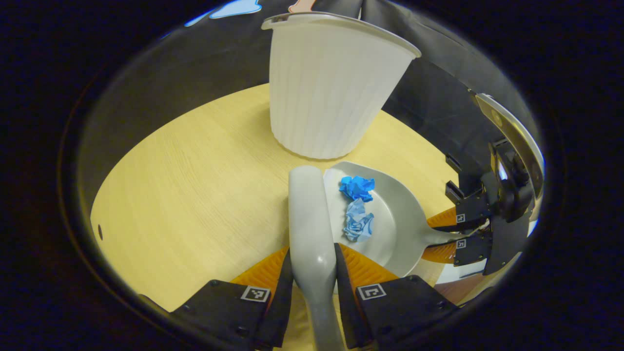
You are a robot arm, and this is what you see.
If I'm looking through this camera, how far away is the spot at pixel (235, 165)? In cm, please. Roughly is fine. Depth: 24 centimetres.
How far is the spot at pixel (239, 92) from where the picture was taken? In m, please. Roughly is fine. Approximately 0.37 metres.
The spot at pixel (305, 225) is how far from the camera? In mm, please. Maybe 125 millimetres.
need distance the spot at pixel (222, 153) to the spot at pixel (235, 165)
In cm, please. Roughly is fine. About 4 centimetres, straight-line.
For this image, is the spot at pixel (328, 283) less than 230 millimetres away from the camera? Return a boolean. True
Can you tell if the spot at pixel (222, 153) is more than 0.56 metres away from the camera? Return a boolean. False
